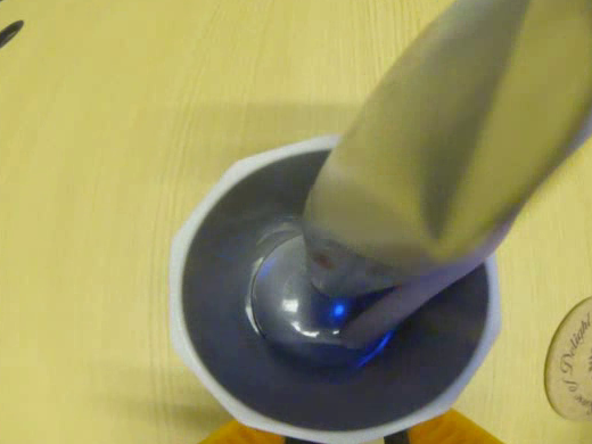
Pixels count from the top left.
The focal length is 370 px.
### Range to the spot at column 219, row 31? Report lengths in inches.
10.6 inches

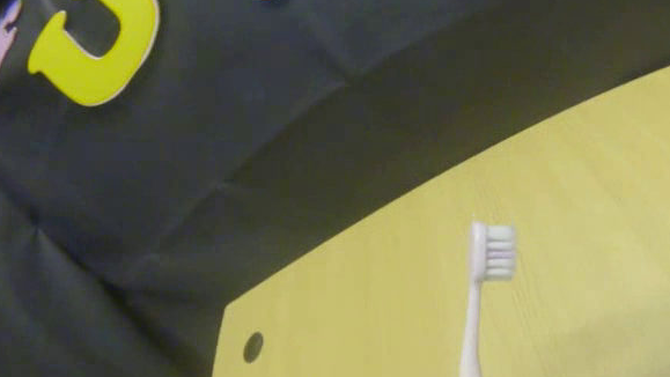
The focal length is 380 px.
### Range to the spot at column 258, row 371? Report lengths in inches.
21.6 inches

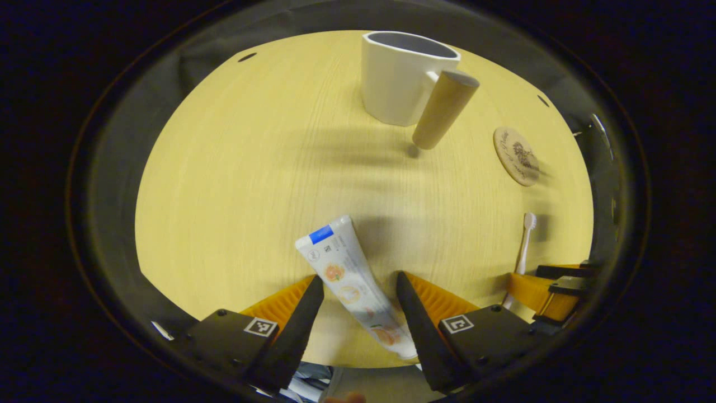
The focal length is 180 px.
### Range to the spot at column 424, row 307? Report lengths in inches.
3.4 inches

